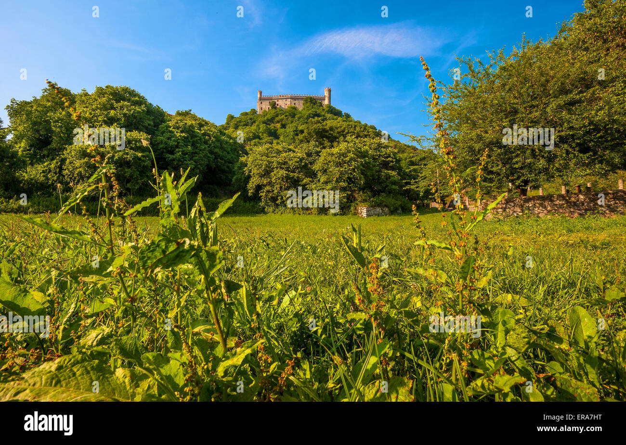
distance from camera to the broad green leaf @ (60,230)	0.598 m.
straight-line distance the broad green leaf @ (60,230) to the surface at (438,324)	0.738 m.
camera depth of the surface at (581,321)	0.633 m.
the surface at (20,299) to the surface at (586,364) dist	1.057 m.
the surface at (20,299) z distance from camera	0.616 m.
